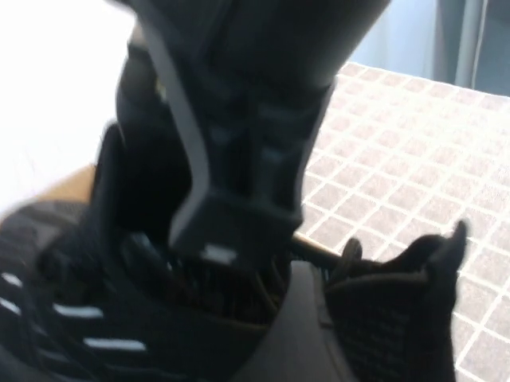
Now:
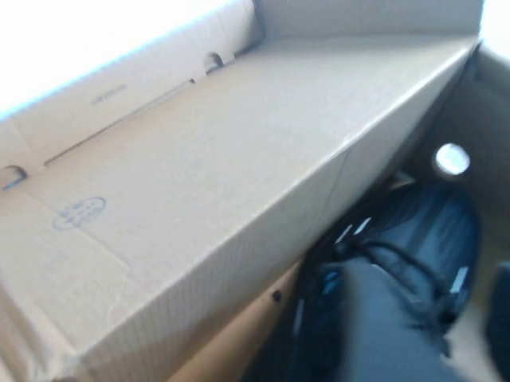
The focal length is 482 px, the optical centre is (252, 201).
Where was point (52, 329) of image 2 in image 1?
out of view
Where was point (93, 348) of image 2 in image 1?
out of view
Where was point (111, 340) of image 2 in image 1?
out of view
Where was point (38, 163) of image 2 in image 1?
out of view
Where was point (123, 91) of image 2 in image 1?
out of view
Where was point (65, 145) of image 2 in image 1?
out of view
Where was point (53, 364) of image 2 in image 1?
out of view
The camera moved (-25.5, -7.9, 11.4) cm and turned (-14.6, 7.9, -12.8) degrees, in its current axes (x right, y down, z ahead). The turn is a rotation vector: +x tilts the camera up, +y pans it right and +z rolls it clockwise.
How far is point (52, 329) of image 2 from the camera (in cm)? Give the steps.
In image 1: out of view, so can't triangulate
Depth ~ 20.0 cm
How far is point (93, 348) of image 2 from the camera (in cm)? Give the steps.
In image 1: out of view, so can't triangulate
Depth ~ 19.0 cm
